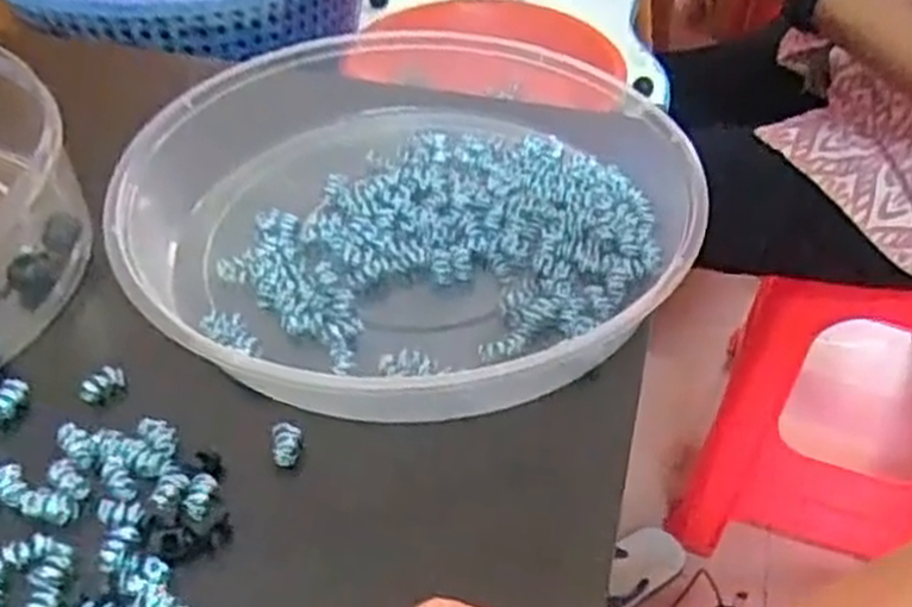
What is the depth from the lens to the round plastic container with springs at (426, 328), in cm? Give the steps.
Opposite edges: (103, 226), (705, 226)
Real span across the line of sight ≈ 26.0 cm
Span in the image = 705 - 103 = 602 px
Focal length ≈ 950 px
Depth = focal length × real span / span in the image = 950 × 26.0 / 602 = 41.0 cm
